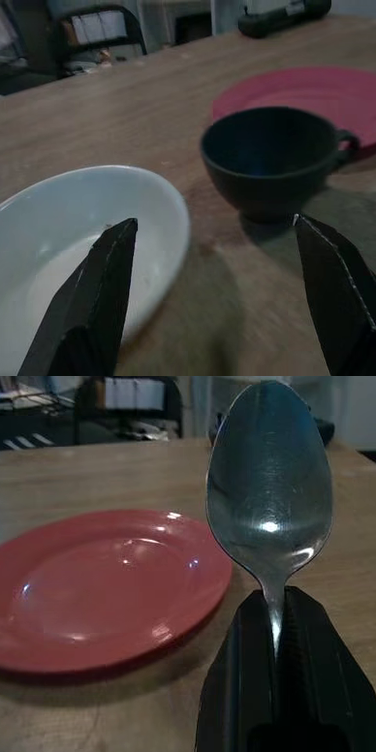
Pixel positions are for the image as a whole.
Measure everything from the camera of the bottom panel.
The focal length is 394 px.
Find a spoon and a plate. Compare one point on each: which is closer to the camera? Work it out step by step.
Spoon: at (268, 478), depth ≈ 12.3 cm
Plate: at (84, 588), depth ≈ 31.4 cm
Compare the depths: 12.3 < 31.4
Closer: spoon
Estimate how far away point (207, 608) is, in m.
0.269
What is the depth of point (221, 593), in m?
0.281
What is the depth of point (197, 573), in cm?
31.7
